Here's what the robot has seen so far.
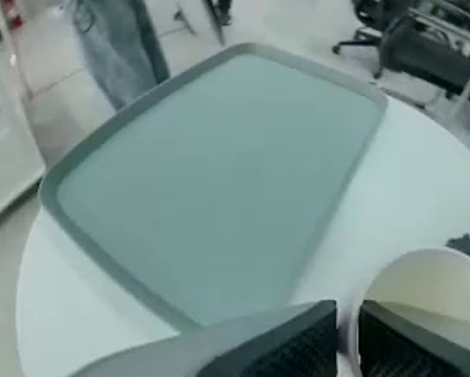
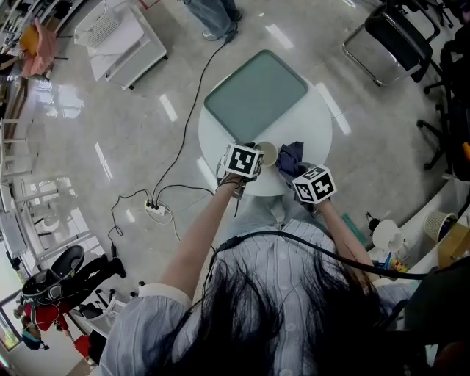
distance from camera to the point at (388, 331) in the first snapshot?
7.7 centimetres

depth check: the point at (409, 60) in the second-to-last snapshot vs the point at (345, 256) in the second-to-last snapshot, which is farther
The point at (409, 60) in the second-to-last snapshot

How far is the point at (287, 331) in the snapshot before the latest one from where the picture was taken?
8.3 centimetres

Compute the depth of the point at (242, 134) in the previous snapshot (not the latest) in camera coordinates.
27.5 centimetres

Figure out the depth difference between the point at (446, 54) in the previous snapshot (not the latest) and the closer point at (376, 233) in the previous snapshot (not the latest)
56.7 centimetres

